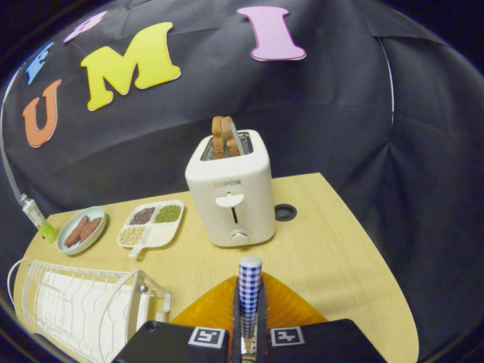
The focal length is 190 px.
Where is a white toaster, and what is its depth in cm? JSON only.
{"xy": [228, 181], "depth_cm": 23.2}
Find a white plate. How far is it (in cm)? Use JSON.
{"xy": [94, 211], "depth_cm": 44.0}
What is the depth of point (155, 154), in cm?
49.0
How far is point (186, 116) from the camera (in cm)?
44.8
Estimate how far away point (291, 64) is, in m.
0.388
